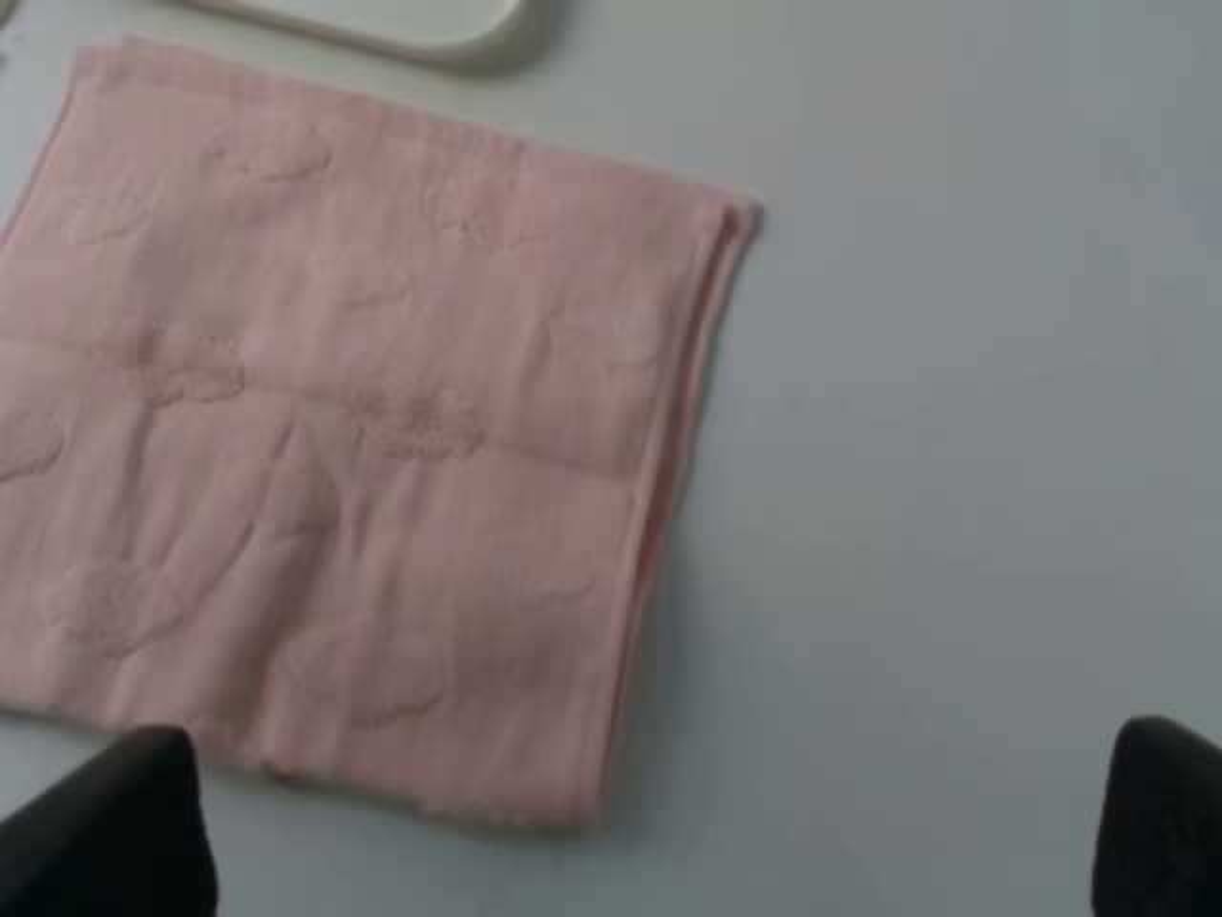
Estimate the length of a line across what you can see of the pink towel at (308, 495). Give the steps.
Actual size: about 23.3 cm
Opposite edges: (238, 763), (409, 111)
Size in the image = sqrt((409 - 238)^2 + (763 - 111)^2) = 674 px
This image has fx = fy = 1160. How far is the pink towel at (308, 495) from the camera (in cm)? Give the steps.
Distance = focal length * actual size / size in the image = 1160 * 23.3 / 674 = 40.1 cm
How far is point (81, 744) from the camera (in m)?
0.359
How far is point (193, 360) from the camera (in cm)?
39.3
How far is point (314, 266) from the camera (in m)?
0.405
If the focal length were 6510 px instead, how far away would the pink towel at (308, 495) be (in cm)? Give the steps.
Distance = focal length * actual size / size in the image = 6510 * 23.3 / 674 = 225.0 cm
